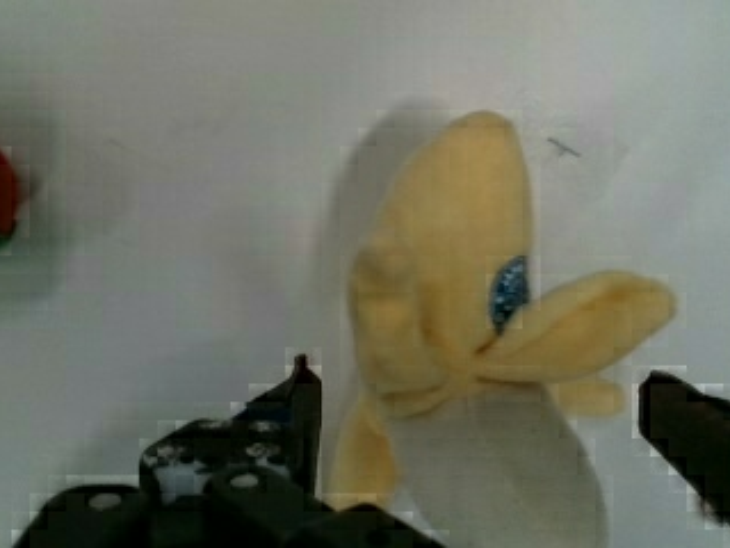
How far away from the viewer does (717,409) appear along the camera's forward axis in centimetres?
14.2

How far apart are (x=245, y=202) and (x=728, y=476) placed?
129 mm

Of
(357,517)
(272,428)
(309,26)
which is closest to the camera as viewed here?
(357,517)

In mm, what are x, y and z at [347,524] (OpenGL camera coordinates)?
(-2, -29, -83)

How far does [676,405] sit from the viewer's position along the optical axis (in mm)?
154

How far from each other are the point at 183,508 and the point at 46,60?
138 mm

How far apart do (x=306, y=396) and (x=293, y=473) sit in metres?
0.027

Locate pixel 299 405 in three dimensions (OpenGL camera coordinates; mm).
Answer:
(-13, -25, -135)

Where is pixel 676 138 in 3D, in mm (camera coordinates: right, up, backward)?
(86, 37, -197)

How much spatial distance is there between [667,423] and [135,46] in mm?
162

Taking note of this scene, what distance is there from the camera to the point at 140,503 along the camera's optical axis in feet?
0.314

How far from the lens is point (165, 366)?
19.3cm

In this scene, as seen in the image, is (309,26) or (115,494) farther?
(309,26)

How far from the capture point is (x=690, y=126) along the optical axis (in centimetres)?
19.6

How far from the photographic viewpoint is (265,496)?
0.098 metres

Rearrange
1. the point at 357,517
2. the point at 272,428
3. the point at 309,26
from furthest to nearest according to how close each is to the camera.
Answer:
the point at 309,26, the point at 272,428, the point at 357,517

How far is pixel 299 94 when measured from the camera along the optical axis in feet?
0.623

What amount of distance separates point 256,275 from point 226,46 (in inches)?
2.44

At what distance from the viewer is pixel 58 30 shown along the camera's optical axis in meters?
0.187

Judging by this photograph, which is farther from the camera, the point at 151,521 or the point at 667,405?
the point at 667,405

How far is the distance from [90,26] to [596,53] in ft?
0.447

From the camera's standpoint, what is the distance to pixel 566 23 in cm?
18.9

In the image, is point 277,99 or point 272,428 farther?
point 277,99
